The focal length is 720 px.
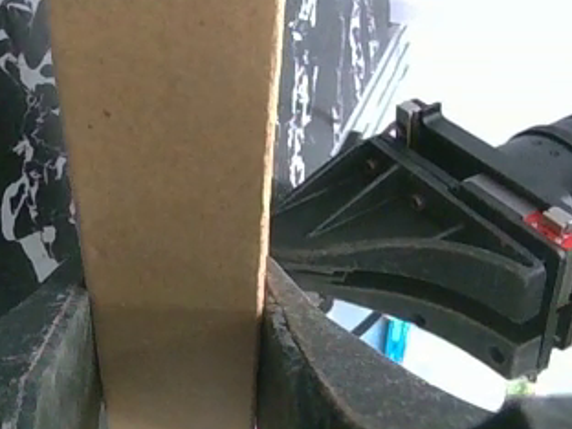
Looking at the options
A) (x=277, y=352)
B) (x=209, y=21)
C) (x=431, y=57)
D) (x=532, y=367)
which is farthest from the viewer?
(x=431, y=57)

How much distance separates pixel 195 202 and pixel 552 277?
0.604 ft

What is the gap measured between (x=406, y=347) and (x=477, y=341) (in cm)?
56.3

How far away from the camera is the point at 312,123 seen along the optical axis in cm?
53.9

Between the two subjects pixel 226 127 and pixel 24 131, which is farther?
pixel 24 131

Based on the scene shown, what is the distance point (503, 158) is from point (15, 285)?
18.8 centimetres

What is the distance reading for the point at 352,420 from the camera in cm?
6.6

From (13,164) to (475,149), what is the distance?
0.573 ft

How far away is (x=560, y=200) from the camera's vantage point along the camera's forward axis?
26.4 cm

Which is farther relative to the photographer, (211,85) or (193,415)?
(193,415)

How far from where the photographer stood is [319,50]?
20.83 inches

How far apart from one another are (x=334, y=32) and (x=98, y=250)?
0.479 meters

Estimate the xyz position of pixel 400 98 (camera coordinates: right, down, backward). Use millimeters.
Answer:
(126, -131, -824)

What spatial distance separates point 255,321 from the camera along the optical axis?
122 mm

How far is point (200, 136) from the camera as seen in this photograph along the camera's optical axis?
3.77 inches

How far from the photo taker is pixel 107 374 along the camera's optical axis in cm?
12.7

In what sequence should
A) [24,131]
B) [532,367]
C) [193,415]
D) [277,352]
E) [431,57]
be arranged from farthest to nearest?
[431,57] → [532,367] → [24,131] → [193,415] → [277,352]

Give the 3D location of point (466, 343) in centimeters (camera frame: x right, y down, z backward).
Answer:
(6.7, 4.9, -28.8)

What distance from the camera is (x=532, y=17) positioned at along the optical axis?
74.2 centimetres

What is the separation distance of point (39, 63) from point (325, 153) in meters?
0.372

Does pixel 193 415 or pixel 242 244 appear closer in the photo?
pixel 242 244

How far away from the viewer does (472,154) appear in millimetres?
288

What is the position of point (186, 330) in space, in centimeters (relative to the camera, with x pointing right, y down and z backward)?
(-1.7, 1.9, -12.1)
